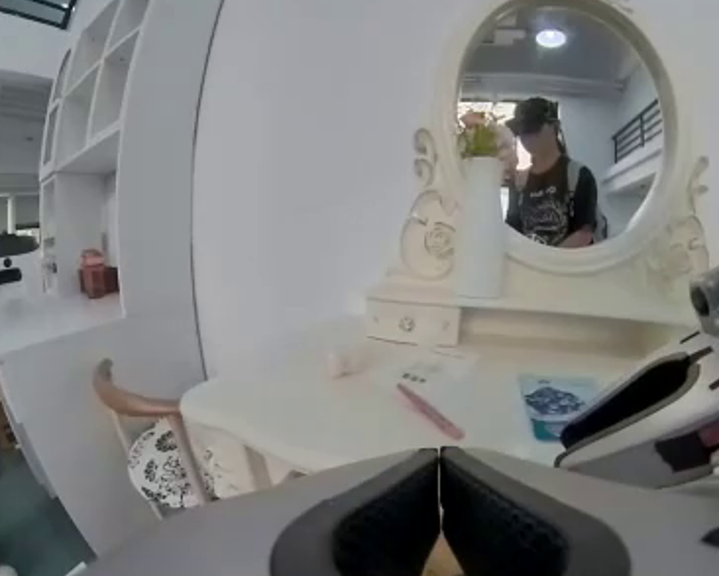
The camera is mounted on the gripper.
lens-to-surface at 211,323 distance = 97.0cm
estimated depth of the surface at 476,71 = 52.7cm
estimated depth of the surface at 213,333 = 97.4cm
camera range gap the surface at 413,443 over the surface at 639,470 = 17.2cm
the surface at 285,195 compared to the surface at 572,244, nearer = the surface at 572,244
